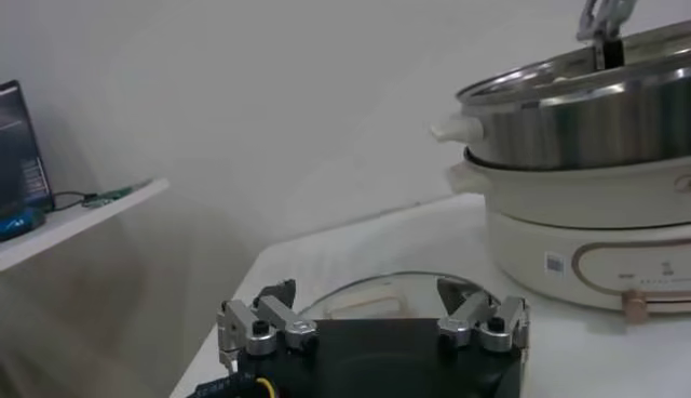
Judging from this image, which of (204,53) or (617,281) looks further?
(204,53)

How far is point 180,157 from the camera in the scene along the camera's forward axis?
0.742 meters

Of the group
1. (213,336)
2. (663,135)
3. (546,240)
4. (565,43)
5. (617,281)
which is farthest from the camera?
(565,43)

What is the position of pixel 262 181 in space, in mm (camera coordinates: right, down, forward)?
(-181, -44, 746)

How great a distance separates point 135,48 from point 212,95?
0.561 ft

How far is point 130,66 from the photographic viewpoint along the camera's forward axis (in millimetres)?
696

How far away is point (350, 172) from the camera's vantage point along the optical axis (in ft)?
2.394

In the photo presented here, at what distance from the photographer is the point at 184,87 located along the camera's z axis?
700mm

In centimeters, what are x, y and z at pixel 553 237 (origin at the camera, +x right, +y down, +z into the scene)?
(19.2, 3.3, 33.0)

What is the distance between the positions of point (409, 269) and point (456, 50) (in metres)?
0.414

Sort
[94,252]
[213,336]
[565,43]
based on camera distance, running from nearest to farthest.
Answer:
[213,336] < [565,43] < [94,252]

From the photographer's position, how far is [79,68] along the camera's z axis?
0.704m

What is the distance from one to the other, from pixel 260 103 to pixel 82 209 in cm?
35.1

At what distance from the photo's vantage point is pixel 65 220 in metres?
0.485

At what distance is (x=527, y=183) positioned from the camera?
0.328 meters

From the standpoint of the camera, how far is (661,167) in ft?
0.841

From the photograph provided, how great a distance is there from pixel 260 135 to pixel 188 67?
0.189 m

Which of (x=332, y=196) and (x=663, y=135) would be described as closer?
(x=663, y=135)

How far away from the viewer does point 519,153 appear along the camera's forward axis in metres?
0.324

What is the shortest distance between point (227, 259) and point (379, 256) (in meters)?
0.404

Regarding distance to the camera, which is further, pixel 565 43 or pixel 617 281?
pixel 565 43

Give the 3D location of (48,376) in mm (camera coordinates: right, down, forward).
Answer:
(-808, 467, 944)

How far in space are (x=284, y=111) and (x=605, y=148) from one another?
0.557 m
